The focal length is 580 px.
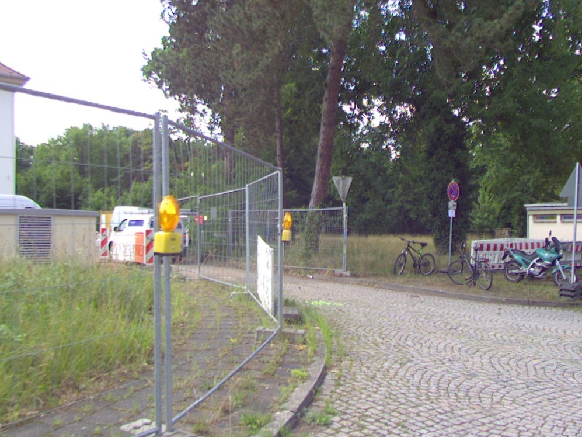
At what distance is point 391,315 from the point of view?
949 cm

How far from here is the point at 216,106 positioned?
17.8m

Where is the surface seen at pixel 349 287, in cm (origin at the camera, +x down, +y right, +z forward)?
(158, 140, 1375)

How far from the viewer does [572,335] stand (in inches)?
332

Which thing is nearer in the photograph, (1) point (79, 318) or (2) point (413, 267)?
(1) point (79, 318)

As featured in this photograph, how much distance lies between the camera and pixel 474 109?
20.9 m

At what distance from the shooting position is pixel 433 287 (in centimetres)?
1418

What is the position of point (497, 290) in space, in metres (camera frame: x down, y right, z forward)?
(1.65, 4.91, 13.91)

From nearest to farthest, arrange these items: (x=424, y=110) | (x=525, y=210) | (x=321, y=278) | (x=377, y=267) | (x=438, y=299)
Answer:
1. (x=438, y=299)
2. (x=321, y=278)
3. (x=377, y=267)
4. (x=424, y=110)
5. (x=525, y=210)

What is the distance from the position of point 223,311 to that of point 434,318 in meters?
3.38

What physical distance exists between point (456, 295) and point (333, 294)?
3.30 metres

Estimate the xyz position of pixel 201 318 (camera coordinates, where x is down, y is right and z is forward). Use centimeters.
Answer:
(133, -124, 792)

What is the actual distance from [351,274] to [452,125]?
7.14 meters

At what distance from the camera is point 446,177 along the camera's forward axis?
21868 mm

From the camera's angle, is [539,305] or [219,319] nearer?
[219,319]

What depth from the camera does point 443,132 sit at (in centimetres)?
2180

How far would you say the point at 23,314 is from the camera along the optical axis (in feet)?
18.5

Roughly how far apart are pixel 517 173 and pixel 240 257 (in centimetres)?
4166

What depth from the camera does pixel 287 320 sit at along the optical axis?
26.0 feet

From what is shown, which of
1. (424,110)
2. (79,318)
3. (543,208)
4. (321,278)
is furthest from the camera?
(543,208)

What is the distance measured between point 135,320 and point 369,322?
11.2 feet

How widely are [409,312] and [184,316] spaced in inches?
165

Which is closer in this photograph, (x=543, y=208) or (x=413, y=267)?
(x=413, y=267)
